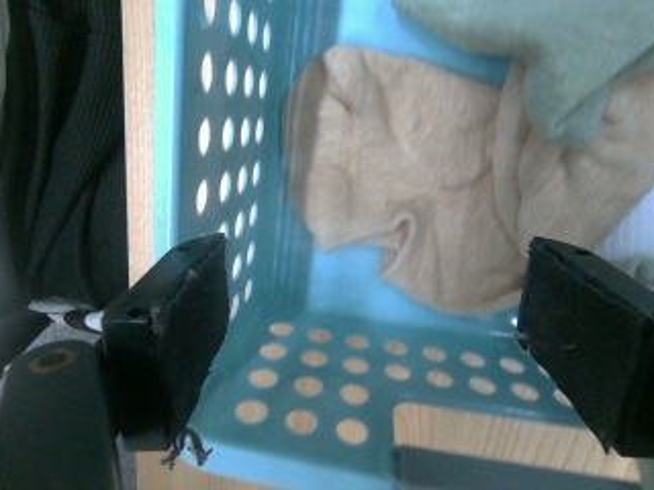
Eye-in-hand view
Query: Kindly provide the distance between pixel (101, 252) and pixel (133, 423). Report lengths in cm.
Result: 21 cm
Query: Guess how far the green sock at (595, 50) is from the lens. Report lengths in cm.
Result: 11 cm
Query: Tell me how far into the scene the tan sock at (409, 172) sits, measured from the camera. Report lengths in cm.
Result: 16 cm
Query: distance from camera to pixel (487, 382) (cm)?
Result: 16 cm
Query: From where the camera stands, is pixel (266, 197) or pixel (48, 305) closer?
Result: Pixel (266, 197)
Query: In this photo, does pixel (485, 74) lie less than 40 cm from the point the shot was taken from? Reply YES or NO.
Result: YES
Query: Work out how far pixel (101, 252) is from the camera's viewpoint. Report lengths in cm.
Result: 25 cm
